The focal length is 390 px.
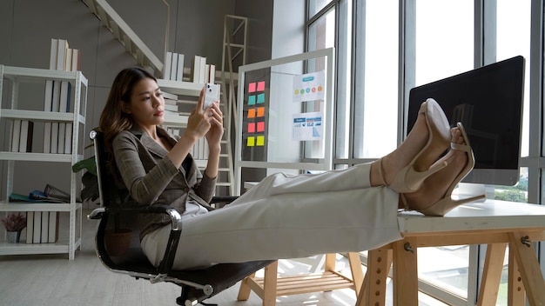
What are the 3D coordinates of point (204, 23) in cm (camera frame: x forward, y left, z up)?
(620, 108, 206)

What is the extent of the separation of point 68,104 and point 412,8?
2.68 metres

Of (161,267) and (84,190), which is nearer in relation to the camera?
(161,267)

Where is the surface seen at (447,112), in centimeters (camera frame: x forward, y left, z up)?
(151, -67, 16)

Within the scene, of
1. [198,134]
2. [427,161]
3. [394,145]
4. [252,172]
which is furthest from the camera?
[252,172]

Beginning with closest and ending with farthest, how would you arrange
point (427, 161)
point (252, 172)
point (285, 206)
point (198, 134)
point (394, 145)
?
point (427, 161) → point (285, 206) → point (198, 134) → point (394, 145) → point (252, 172)

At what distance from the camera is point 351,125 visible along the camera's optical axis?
3381mm

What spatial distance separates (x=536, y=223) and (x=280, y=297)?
1.63 m

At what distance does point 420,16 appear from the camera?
271cm

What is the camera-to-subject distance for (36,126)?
5.45m

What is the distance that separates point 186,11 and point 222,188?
111 inches

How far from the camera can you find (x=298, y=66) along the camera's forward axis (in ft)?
10.7

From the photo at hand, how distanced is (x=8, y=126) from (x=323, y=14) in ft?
14.9

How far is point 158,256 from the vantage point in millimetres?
1225

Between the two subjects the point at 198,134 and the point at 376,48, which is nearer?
the point at 198,134

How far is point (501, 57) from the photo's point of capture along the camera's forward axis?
202 cm

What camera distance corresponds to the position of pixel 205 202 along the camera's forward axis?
1.64 m

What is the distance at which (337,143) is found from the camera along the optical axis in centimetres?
375

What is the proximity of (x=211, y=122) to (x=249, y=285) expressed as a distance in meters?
1.05

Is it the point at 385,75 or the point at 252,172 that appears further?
the point at 252,172

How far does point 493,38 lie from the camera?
6.76 feet

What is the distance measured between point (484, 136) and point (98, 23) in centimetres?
582

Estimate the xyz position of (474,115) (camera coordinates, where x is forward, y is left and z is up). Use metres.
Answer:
(1.39, -0.71, 0.13)
